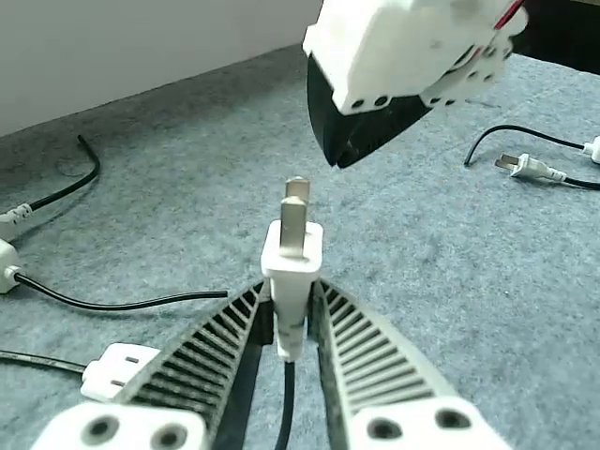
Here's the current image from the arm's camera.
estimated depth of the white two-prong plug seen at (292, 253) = 118 millimetres
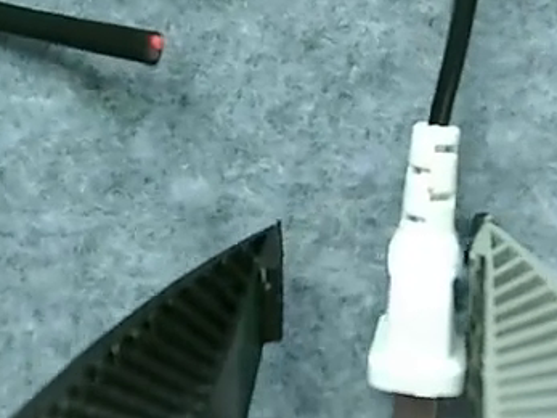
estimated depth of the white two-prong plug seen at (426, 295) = 114 millimetres
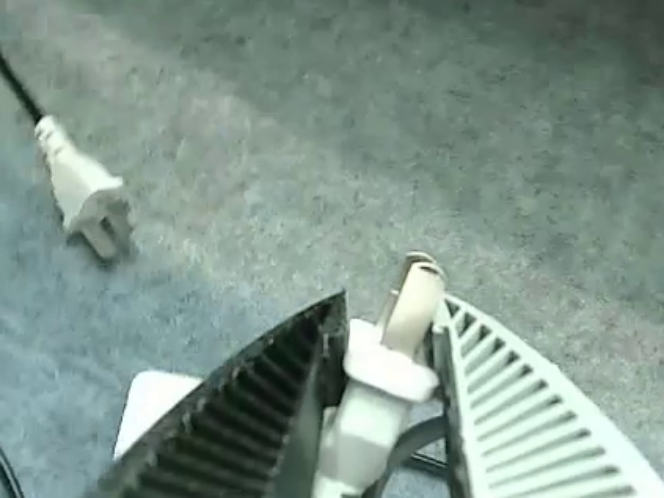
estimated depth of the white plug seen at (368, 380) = 119 millimetres
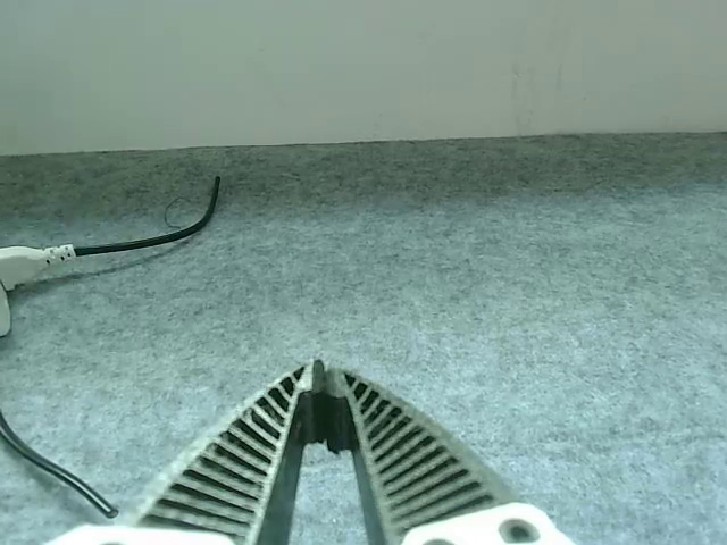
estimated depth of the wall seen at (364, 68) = 400 millimetres
